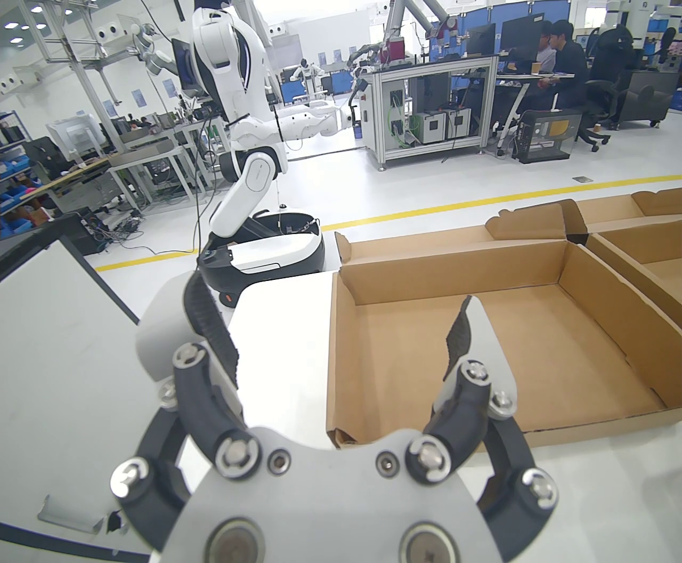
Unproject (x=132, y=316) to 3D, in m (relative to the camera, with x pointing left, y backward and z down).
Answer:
(0.407, -0.502, 0.066)

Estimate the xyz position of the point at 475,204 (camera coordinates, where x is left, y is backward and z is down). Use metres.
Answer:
(-1.134, -1.986, -0.631)

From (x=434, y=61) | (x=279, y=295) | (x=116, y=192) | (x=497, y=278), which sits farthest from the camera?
(x=116, y=192)

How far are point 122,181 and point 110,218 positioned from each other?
0.58m

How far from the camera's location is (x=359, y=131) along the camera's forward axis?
386.0cm

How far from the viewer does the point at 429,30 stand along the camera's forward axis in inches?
106.70

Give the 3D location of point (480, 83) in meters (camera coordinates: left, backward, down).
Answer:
(-1.590, -2.580, -2.152)

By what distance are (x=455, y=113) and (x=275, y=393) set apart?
3.26 meters

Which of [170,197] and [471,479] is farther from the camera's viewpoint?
[170,197]

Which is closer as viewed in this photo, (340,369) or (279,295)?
(340,369)

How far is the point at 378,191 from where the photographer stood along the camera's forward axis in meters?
2.47

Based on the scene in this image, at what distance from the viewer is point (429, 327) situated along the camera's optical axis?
33.2 centimetres

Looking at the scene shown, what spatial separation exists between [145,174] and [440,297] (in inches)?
176.48

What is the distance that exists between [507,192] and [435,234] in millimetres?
2040

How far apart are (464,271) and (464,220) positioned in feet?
5.74

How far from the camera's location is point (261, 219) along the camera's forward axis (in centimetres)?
162.9

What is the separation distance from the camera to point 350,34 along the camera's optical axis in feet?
13.35

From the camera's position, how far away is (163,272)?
2.08 meters

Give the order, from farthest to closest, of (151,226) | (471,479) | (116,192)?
(116,192) > (151,226) > (471,479)

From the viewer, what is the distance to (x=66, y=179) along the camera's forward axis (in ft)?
8.55

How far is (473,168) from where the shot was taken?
2.50m

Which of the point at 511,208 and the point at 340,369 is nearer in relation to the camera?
the point at 340,369

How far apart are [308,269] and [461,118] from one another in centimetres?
255.6
